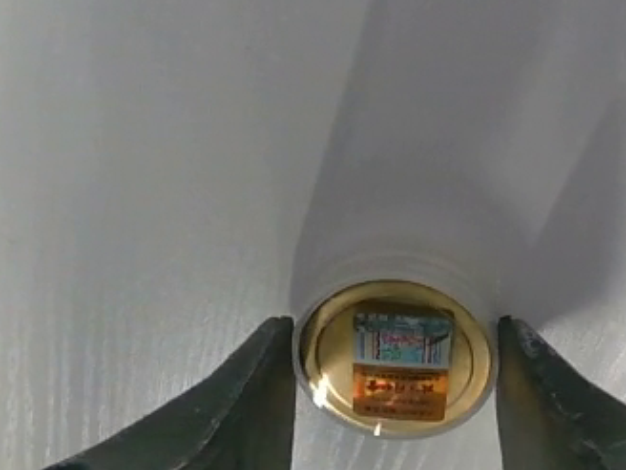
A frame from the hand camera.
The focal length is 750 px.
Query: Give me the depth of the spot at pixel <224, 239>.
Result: Somewhere near 14.9 centimetres.
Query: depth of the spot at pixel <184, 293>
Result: 15.8 centimetres or so.
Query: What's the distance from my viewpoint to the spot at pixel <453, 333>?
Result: I'd estimate 13.2 centimetres.
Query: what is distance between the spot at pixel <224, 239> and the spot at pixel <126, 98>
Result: It's about 3.2 centimetres.
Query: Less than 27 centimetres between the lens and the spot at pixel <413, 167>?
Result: Yep.
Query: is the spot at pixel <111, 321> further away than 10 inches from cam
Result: Nope.
